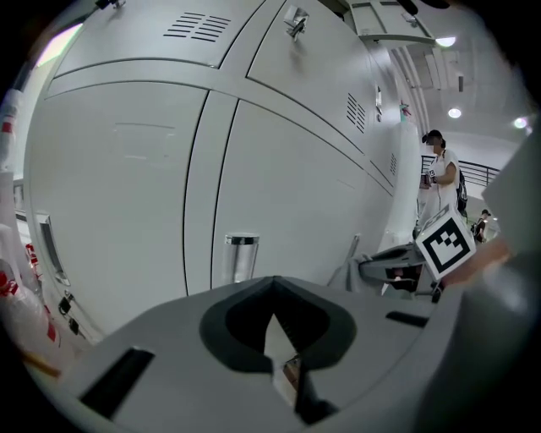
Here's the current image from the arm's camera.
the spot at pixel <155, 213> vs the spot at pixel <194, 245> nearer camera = the spot at pixel <155, 213>
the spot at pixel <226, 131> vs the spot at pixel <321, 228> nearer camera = the spot at pixel <226, 131>
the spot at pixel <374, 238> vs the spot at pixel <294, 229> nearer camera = the spot at pixel <294, 229>
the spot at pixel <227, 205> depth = 12.8 centimetres
